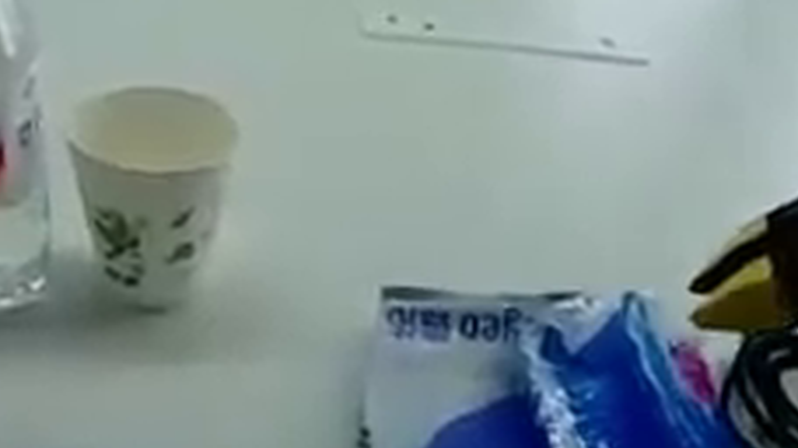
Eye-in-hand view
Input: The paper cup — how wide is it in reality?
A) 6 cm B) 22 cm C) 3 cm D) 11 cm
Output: A)
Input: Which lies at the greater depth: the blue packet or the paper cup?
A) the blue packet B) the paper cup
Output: B)
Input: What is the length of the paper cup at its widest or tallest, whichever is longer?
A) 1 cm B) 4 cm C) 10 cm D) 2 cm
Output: C)
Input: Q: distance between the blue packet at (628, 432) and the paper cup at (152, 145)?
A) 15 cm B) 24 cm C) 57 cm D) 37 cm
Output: B)
